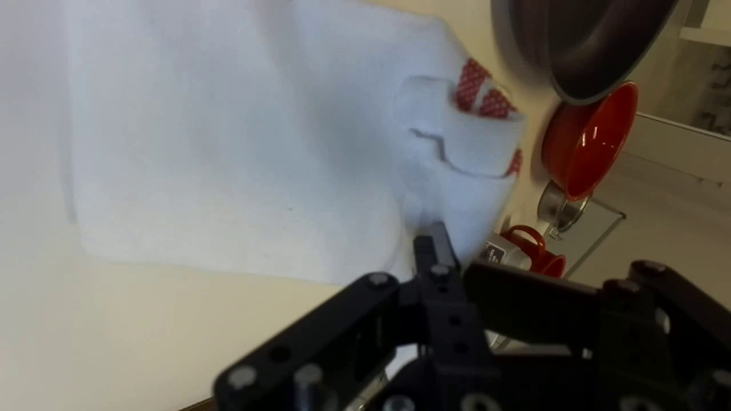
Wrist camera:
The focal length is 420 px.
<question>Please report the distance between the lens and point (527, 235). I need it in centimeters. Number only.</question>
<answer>60</answer>
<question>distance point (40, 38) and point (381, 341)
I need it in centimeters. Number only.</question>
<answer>18</answer>
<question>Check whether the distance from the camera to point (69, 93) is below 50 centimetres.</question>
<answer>Yes</answer>
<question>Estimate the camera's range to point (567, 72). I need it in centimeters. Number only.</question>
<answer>47</answer>
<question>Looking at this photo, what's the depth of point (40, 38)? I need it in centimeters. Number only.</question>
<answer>17</answer>
